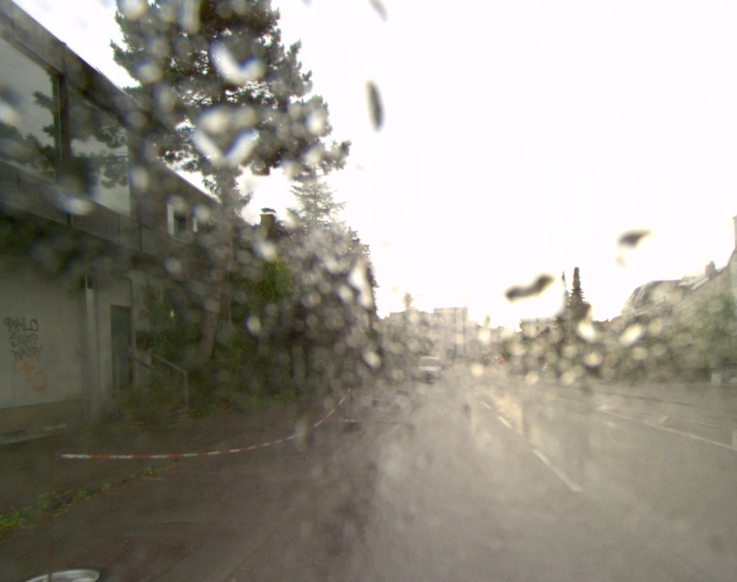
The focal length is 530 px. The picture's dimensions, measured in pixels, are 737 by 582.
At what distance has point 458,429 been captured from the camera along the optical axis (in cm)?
1241

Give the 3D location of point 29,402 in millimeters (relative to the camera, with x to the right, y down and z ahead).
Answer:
(-6682, 2345, 11642)

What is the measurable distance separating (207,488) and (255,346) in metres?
13.0

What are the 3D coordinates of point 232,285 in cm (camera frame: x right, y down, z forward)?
(-405, -5, 1760)

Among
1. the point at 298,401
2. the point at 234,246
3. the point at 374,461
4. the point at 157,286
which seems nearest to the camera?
the point at 374,461

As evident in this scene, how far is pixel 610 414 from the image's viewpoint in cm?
1491

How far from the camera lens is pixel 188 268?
18.2 m

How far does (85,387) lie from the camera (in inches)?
517

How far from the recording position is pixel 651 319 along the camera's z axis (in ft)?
203

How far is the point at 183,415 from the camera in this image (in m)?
14.5

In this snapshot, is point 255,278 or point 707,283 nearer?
point 255,278

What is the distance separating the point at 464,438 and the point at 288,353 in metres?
13.0

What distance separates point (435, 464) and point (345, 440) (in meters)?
3.28

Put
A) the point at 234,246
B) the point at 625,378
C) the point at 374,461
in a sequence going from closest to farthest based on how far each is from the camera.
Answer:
the point at 374,461
the point at 234,246
the point at 625,378

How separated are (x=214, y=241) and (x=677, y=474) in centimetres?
1468

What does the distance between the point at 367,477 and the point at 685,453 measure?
5.43 m

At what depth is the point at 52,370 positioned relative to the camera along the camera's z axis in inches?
487

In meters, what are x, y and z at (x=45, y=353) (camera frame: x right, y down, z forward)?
(-6.62, 1.41, 12.22)

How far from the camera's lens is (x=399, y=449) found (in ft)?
33.1

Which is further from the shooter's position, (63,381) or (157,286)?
(157,286)

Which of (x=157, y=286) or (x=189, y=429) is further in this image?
(x=157, y=286)

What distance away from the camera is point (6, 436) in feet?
36.0

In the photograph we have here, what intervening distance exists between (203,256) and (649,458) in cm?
1329
